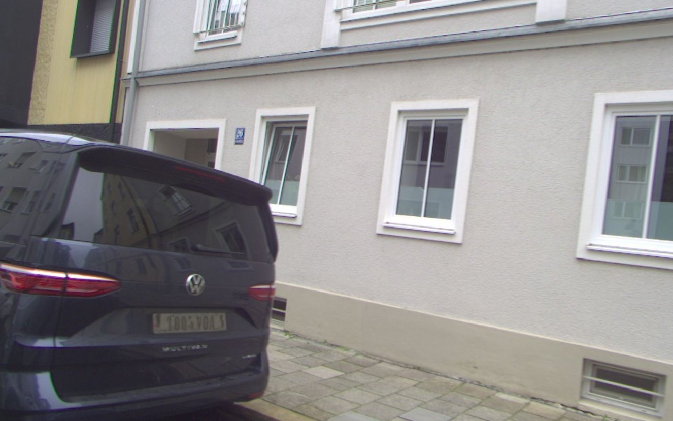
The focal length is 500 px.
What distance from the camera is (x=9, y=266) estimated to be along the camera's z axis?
2767 millimetres

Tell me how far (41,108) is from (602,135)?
11688mm

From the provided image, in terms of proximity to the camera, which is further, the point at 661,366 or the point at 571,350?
the point at 571,350

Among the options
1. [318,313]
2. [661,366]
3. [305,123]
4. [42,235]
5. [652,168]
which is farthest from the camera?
[305,123]

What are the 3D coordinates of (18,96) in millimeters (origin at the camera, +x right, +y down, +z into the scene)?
(-6962, -2397, 12132)

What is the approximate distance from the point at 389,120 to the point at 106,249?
4203 millimetres

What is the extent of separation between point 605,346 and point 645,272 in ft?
2.53

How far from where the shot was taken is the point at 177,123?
8916 mm

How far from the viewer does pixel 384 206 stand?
6.20 metres

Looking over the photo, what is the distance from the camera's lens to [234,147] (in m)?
8.09

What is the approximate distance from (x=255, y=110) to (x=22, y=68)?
724cm

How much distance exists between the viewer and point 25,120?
12221 mm

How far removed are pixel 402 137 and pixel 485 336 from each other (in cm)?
252

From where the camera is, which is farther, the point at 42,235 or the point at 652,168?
the point at 652,168

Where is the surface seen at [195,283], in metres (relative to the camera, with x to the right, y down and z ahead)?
(-0.85, 0.43, 3.15)

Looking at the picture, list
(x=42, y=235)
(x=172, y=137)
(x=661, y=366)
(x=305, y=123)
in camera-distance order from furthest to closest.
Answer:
(x=172, y=137) > (x=305, y=123) > (x=661, y=366) > (x=42, y=235)

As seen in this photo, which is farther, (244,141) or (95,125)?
(95,125)

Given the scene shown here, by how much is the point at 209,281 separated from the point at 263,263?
1.72ft

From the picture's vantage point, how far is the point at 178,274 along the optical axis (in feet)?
10.2

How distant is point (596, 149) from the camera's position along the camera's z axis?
477cm

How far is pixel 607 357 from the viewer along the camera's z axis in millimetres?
4446

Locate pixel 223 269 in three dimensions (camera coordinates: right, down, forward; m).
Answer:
(-0.72, 0.37, 3.32)

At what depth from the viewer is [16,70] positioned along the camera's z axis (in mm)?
12083
